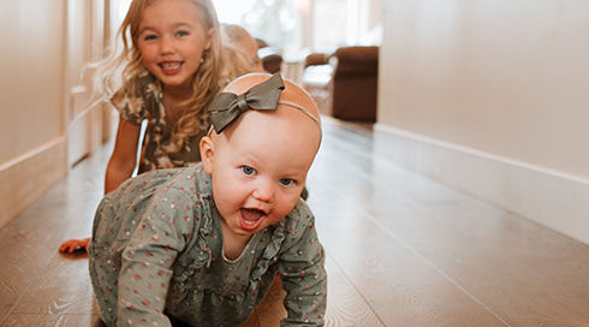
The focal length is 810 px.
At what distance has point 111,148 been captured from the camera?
171 inches

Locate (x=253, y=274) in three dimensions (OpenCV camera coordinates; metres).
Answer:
(-0.06, 0.17, 1.25)

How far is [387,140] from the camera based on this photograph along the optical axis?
431cm

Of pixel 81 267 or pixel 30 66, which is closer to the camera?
pixel 81 267

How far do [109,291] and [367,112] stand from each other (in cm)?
636

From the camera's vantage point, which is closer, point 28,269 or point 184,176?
point 184,176

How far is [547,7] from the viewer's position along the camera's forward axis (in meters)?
2.48

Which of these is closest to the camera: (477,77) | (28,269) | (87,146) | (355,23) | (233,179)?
(233,179)

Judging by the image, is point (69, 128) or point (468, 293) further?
point (69, 128)

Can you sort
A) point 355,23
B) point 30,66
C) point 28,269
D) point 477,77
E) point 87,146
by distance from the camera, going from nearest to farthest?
point 28,269, point 30,66, point 477,77, point 87,146, point 355,23

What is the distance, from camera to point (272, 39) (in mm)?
11066

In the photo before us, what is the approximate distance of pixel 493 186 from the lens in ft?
9.36

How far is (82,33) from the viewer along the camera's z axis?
3.67 metres

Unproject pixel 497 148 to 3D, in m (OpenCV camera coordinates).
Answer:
(0.72, -0.05, 2.88)

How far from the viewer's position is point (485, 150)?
300cm

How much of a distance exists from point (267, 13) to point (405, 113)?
7091mm

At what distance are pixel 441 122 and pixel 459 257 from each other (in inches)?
63.1

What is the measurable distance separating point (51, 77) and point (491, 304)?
6.27ft

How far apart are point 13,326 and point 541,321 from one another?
2.96 feet

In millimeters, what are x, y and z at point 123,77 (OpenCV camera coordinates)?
(-402, -202, 1929)

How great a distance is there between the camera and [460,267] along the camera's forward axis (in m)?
1.85

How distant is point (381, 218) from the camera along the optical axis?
2.48 m

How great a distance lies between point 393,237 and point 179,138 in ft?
2.17
